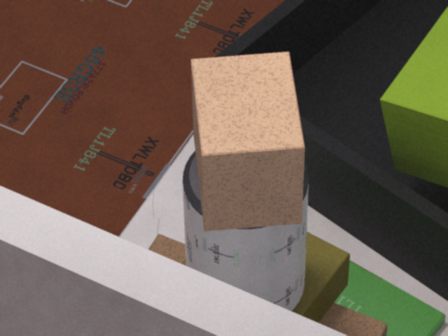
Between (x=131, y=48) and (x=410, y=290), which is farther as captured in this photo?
(x=131, y=48)

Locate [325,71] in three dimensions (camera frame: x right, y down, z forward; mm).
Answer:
(80, -76, 1365)

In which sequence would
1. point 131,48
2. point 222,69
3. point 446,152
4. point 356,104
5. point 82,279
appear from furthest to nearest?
1. point 131,48
2. point 356,104
3. point 446,152
4. point 222,69
5. point 82,279

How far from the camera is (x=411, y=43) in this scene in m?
1.383

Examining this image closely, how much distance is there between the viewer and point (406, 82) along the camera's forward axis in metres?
1.203

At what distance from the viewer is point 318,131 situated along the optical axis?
1230 mm

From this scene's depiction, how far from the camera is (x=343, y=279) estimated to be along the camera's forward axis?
113.1 centimetres

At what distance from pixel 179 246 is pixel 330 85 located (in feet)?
0.815

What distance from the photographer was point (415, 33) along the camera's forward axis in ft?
4.563

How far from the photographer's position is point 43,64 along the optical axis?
235.9cm

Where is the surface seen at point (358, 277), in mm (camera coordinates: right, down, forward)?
(94, 77, 1228)

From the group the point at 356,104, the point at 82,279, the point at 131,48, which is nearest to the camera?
the point at 82,279

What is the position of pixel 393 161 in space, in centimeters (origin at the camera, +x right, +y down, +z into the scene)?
(12.1, -0.5, 124.5)

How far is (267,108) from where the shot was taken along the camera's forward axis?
3.151 feet

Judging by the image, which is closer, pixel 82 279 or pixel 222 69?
pixel 82 279

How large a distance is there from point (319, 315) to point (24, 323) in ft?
1.664

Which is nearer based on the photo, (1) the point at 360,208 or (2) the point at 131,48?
(1) the point at 360,208

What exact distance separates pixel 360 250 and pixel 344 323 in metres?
0.137

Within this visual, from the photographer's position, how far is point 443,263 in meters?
1.201

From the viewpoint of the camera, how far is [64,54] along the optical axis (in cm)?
237.0

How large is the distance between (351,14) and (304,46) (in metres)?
0.057

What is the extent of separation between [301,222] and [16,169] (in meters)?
1.286

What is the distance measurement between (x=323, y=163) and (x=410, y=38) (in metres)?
0.199
